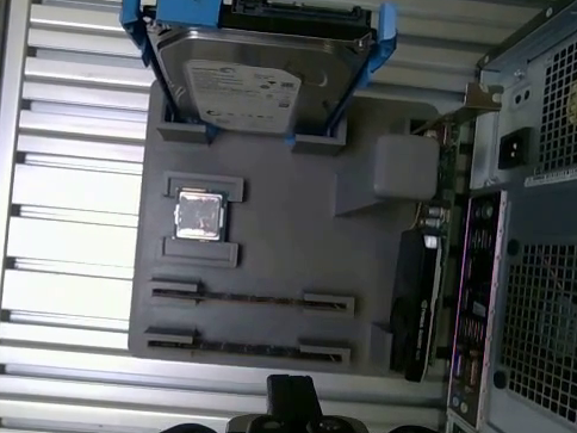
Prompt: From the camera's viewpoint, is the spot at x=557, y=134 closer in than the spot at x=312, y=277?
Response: yes

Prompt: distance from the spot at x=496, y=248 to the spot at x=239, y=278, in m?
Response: 0.175 m

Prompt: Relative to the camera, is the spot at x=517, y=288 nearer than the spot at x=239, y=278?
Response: yes

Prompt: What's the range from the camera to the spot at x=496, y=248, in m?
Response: 0.313 m

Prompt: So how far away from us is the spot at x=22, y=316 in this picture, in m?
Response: 0.333 m

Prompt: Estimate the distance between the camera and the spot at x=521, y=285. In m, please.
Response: 0.286 m

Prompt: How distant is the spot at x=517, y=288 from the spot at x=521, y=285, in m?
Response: 0.008 m

